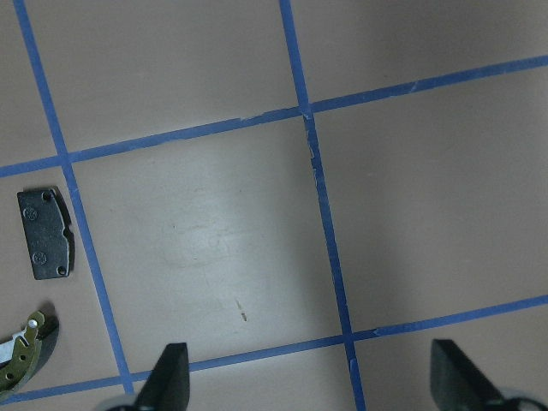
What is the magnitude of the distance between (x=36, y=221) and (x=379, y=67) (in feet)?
1.19

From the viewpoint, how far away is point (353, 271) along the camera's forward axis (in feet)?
1.33

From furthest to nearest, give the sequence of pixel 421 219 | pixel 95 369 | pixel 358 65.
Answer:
1. pixel 95 369
2. pixel 421 219
3. pixel 358 65

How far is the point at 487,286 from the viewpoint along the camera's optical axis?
41.0 cm

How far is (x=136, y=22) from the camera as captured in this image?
368mm

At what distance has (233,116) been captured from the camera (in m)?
0.38

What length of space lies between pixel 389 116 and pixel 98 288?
0.34 metres

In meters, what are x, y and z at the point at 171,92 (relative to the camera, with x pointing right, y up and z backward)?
(-0.100, 0.109, -0.378)

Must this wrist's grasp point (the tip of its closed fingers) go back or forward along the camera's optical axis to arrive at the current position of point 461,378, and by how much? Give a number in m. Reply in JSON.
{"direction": "back", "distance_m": 0.040}

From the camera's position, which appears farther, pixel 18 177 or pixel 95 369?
pixel 95 369

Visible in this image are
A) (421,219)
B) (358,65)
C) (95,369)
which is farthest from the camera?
(95,369)

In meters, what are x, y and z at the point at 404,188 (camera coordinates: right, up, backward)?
(0.127, 0.018, -0.393)

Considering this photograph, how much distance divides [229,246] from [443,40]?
0.28m

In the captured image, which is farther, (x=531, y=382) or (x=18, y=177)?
(x=531, y=382)

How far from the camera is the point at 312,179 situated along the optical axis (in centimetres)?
39.1

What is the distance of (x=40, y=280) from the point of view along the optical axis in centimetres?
40.9

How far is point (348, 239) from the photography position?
40.1cm

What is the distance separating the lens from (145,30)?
369mm

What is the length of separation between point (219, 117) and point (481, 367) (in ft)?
1.24

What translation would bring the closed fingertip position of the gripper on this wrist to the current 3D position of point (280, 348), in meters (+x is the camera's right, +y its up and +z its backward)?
(-0.008, -0.093, -0.260)

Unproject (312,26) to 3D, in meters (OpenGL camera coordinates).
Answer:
(0.034, 0.167, -0.368)

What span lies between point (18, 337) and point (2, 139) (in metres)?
0.20

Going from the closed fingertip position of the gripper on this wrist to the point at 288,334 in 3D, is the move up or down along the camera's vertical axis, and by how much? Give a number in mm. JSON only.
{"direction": "down", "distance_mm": 77}

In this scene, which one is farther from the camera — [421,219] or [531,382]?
[531,382]

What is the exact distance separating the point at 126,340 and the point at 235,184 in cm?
20.3

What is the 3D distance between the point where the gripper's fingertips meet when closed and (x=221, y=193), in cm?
25.3

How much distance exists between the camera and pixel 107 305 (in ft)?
1.36
